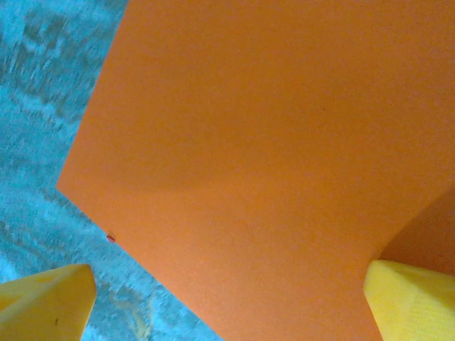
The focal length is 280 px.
**Could you estimate how far the sheet at (270, 142) is from the camera, in centimetres?**
The sheet at (270, 142) is at a depth of 9.4 cm.

**Please report the up or down distance, in the wrist camera image, between the gripper's pointing line and the sheet at (270, 142). Give it in centimetres.**
The gripper's vertical error to the sheet at (270, 142), expressed in its own frame, is 4.0 cm up.

**Does the sheet at (270, 142) lie on the left-hand or right-hand side of the gripper?**
To reach the sheet at (270, 142), the hand has to go right.

